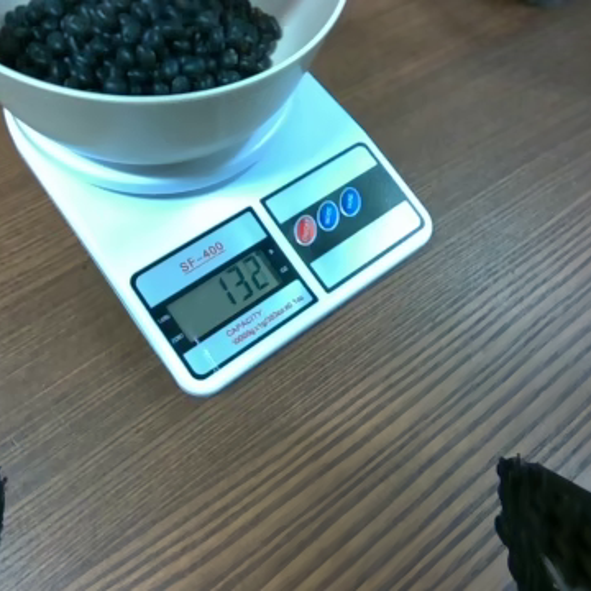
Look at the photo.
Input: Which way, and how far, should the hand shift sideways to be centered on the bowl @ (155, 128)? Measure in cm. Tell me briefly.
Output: 3.7 centimeters to the left, approximately.
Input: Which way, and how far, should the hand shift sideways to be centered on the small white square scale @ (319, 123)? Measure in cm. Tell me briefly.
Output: 3.0 centimeters to the right, approximately.
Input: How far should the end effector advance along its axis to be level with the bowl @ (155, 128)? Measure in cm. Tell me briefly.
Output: Around 12.2 centimeters to go.
